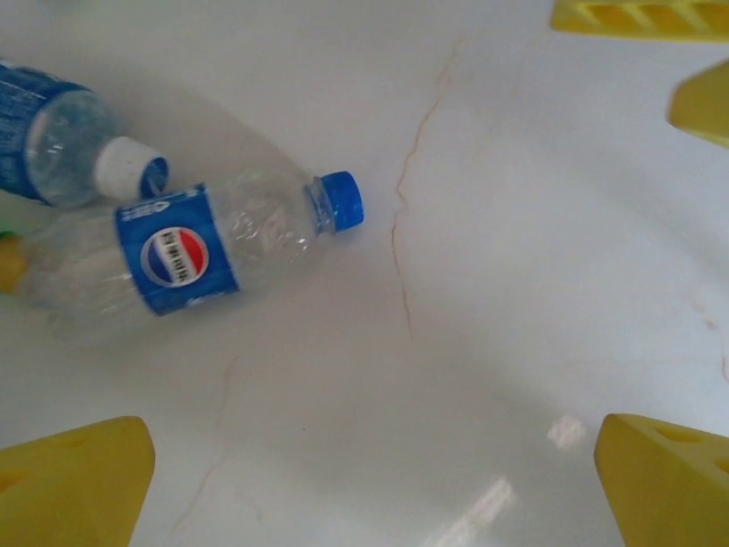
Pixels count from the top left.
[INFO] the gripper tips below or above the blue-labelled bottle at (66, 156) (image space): Below.
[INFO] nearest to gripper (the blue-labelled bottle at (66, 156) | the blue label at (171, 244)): The blue label.
